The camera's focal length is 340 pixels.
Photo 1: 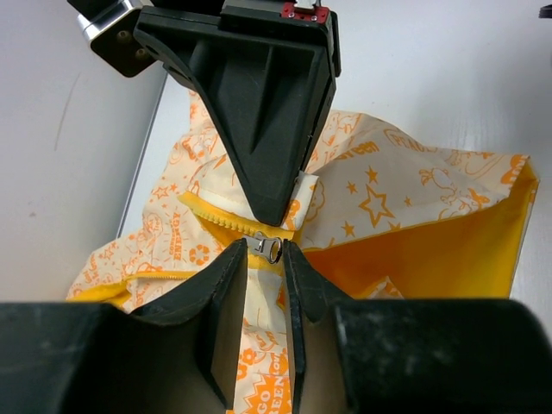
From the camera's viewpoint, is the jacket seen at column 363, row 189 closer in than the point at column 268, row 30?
No

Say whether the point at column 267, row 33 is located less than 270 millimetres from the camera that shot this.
Yes

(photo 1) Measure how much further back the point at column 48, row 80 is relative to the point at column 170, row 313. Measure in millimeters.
594

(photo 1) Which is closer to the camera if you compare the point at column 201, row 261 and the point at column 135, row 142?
point at column 201, row 261

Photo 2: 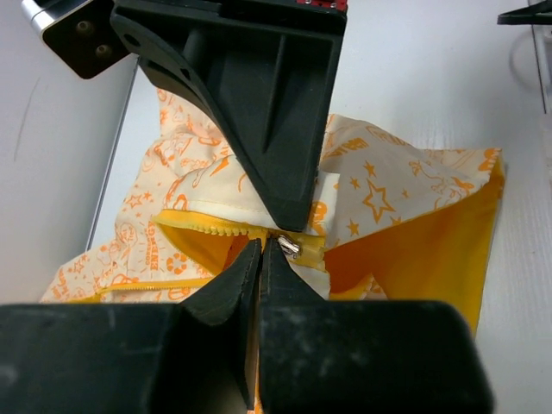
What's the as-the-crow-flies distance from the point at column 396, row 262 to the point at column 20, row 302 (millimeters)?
690

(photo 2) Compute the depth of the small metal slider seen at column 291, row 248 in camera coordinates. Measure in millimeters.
151

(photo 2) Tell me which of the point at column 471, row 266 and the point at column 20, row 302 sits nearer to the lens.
point at column 471, row 266

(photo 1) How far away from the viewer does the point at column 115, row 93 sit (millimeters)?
770

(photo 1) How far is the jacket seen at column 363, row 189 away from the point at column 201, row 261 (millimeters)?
345

